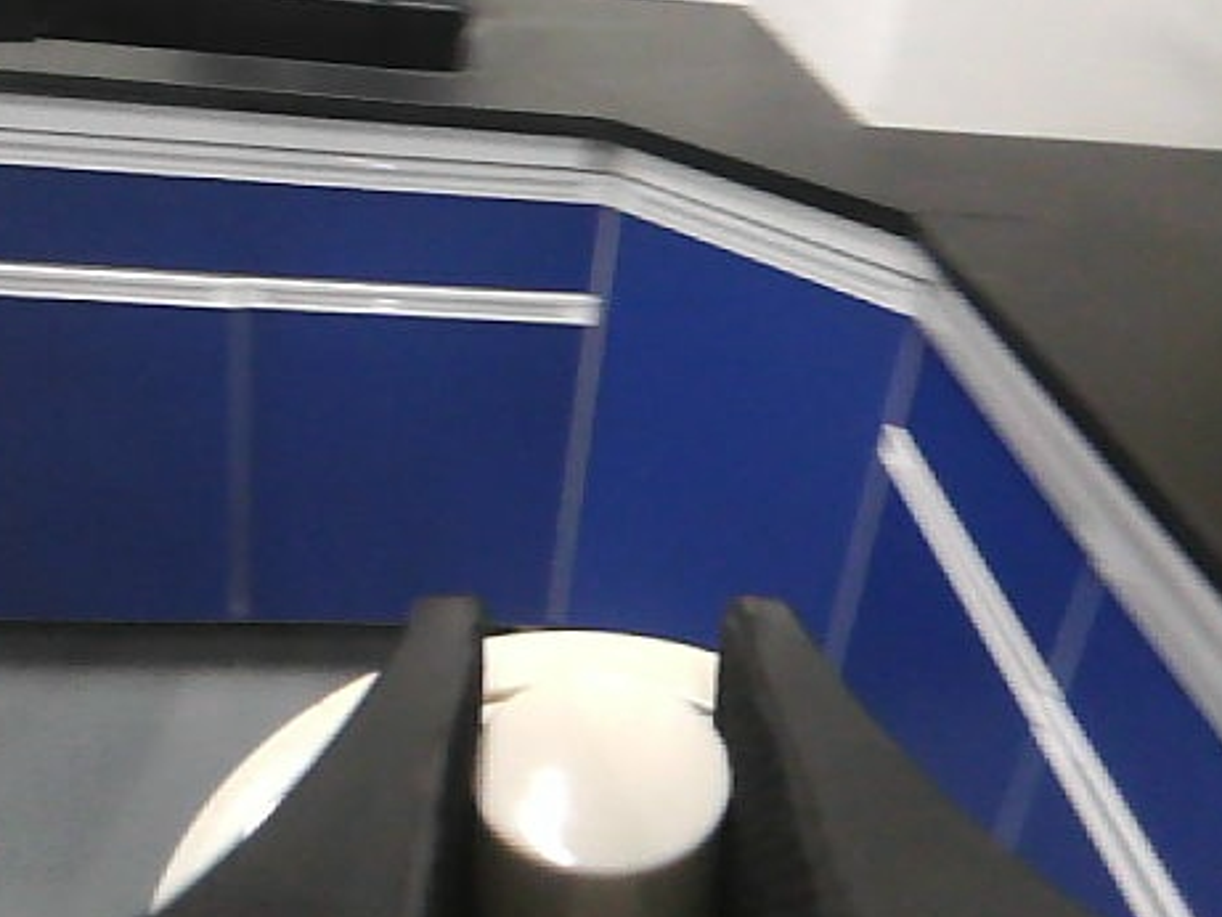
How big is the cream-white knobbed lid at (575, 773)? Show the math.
Real span ≈ 1.9 cm
Opposite edges: (478, 773), (730, 773)
Span in pixels = 730 - 478 = 252 px
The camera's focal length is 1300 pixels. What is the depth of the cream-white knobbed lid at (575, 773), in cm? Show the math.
Distance from the camera = focal length · real span / span in pixels = 1300 · 1.9 / 252 = 9.8 cm
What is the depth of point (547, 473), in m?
1.553
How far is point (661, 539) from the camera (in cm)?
152.9
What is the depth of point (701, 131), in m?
1.341
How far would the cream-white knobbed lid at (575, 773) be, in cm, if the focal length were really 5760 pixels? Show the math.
Distance from the camera = focal length · real span / span in pixels = 5760 · 1.9 / 252 = 43.4 cm
